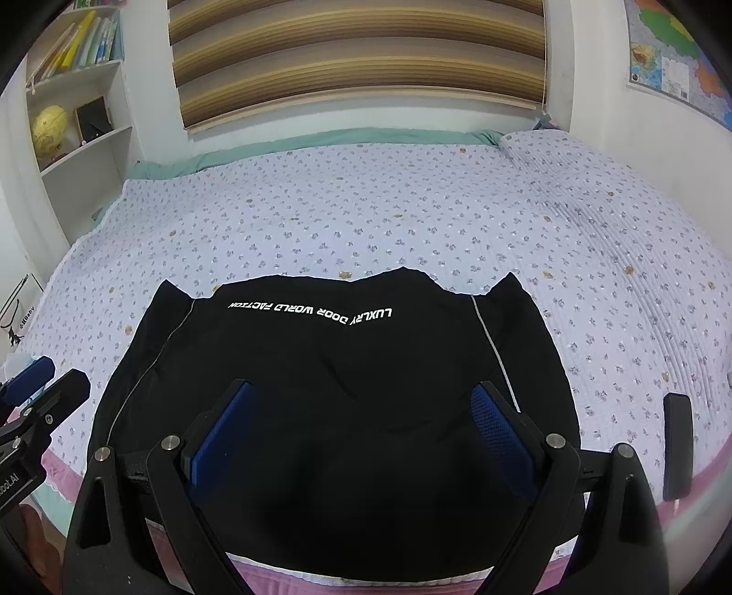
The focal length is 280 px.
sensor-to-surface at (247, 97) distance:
0.689 metres
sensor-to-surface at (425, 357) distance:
0.226 metres
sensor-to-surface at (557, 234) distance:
0.393 metres
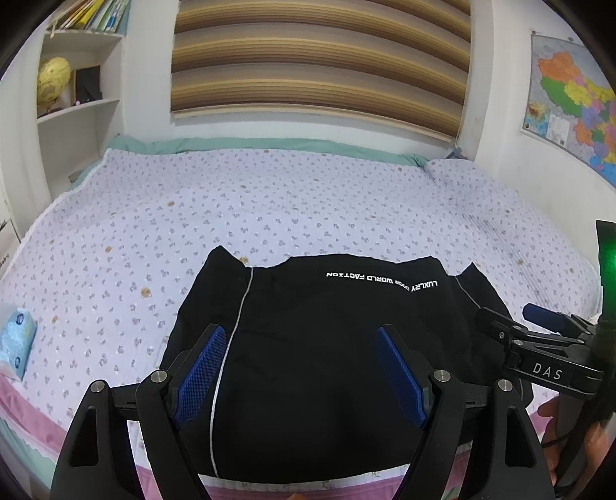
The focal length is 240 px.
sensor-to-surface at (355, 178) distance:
0.841 metres
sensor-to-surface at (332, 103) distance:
0.857 metres
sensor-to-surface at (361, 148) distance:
1.005 metres
